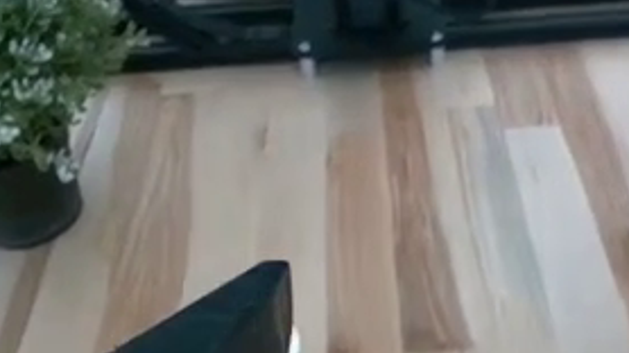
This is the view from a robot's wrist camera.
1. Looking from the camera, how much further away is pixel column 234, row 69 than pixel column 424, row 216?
14.6 cm
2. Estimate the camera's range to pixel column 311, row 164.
53.2 cm
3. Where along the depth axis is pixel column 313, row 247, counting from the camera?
47.6 cm
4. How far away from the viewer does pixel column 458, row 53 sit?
61.0 cm
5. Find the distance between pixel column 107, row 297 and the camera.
46.9 cm
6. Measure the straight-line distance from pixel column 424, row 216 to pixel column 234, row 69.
23.3 cm
